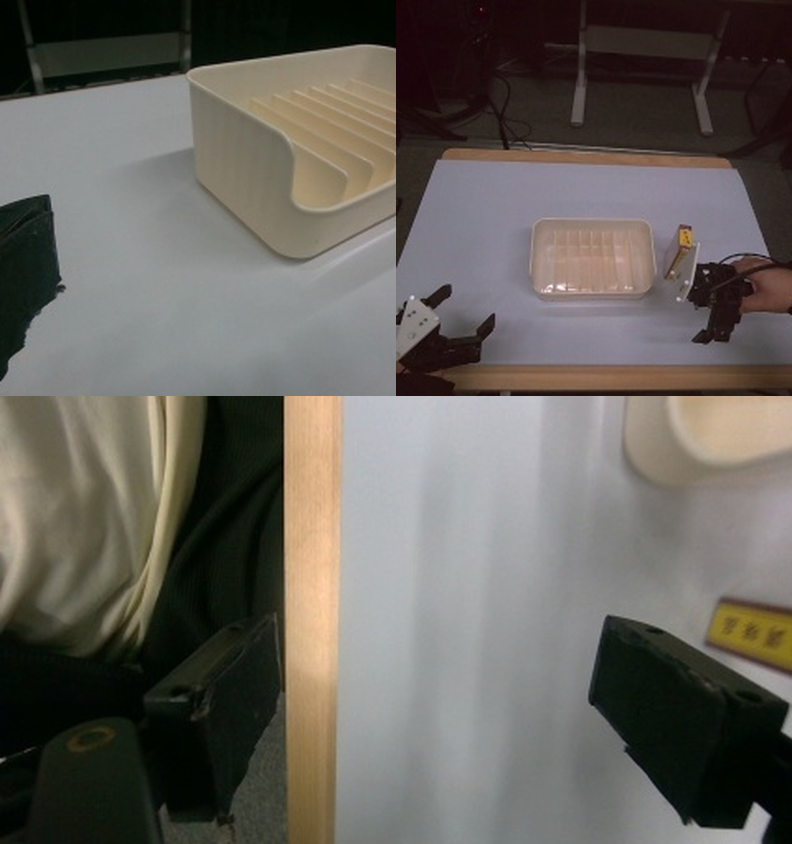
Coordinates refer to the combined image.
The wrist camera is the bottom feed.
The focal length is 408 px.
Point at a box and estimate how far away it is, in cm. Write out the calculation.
Location: (754, 635)
Endpoints: (748, 658), (761, 603)
Size in the image = √((761 − 748)² + (658 − 603)²) = 57 px
Physical size ≈ 2.3 cm
Depth = focal length × physical size ÷ size in the image = 408 × 2.3 ÷ 57 = 16.5 cm
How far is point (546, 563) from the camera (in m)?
0.186
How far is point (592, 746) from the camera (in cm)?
19.5
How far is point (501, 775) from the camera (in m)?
0.203
